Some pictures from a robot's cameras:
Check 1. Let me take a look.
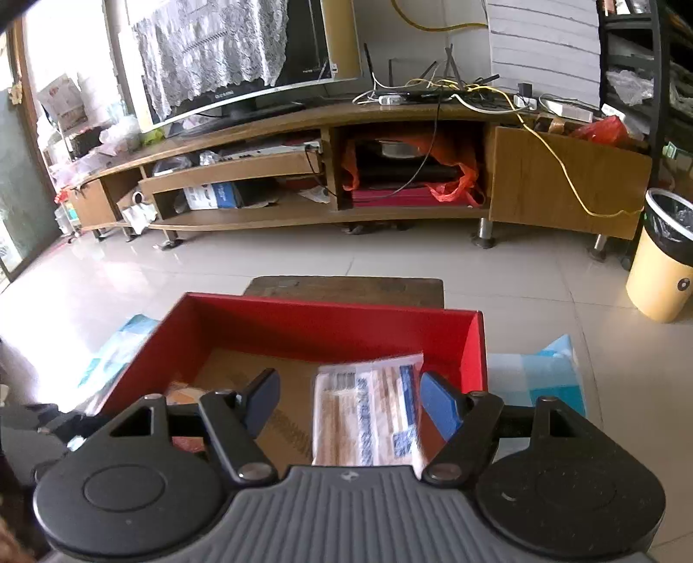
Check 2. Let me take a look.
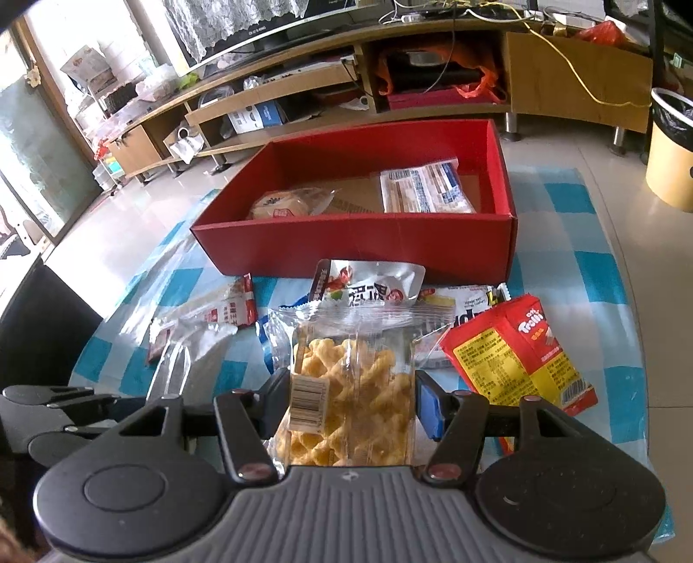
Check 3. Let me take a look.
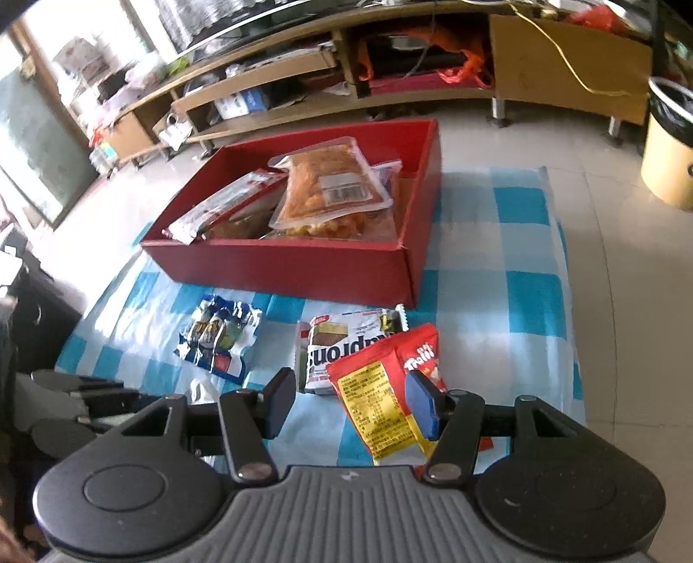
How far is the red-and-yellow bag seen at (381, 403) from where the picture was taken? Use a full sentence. The depth at the red-and-yellow bag seen at (381, 403) is 19.0 cm.
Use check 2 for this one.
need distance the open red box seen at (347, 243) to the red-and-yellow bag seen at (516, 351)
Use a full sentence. The red-and-yellow bag seen at (516, 351) lies at a distance from the open red box seen at (347, 243) of about 14.4 cm.
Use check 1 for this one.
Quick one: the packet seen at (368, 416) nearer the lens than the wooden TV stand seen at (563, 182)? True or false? true
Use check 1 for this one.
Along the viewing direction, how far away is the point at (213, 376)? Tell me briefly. The point at (213, 376) is at a depth of 30.3 cm.
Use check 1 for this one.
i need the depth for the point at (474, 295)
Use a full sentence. The camera is separated from the point at (474, 295) by 72.2 cm.
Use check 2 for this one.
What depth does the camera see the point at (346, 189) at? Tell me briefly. The depth of the point at (346, 189) is 37.2 cm.
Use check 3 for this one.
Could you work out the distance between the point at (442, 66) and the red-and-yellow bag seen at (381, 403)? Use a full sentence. The point at (442, 66) and the red-and-yellow bag seen at (381, 403) are 86.7 cm apart.
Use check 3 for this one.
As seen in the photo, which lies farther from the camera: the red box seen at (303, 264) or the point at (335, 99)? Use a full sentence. Measured from the camera, the farther of the red box seen at (303, 264) and the point at (335, 99) is the point at (335, 99).
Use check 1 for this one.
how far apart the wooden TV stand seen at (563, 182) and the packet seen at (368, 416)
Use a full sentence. A string stretched from the wooden TV stand seen at (563, 182) to the packet seen at (368, 416) would measure 68.6 cm.
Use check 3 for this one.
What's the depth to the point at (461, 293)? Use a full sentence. The camera is separated from the point at (461, 293) by 24.0 cm.
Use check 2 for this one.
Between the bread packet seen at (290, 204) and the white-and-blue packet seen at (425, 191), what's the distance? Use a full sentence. As the crow flies, the bread packet seen at (290, 204) to the white-and-blue packet seen at (425, 191) is 13.2 cm.
